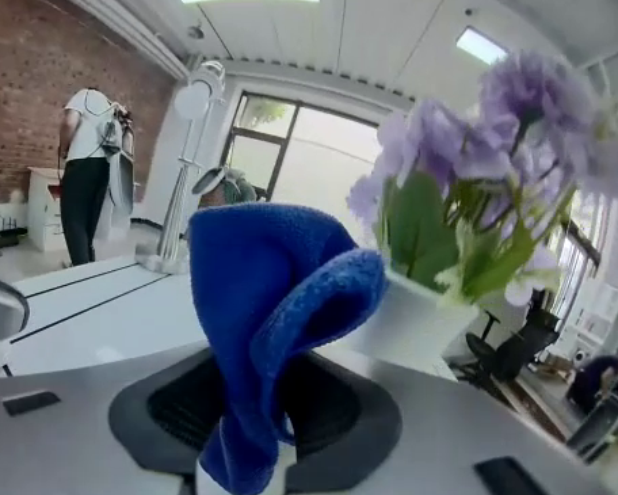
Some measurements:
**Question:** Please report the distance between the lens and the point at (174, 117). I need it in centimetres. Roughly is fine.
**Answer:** 242 centimetres.

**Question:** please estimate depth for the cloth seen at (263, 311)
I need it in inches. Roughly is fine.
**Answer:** 3 inches.

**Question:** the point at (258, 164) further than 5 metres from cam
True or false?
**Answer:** False.

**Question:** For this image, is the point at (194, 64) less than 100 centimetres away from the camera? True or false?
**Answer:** False.

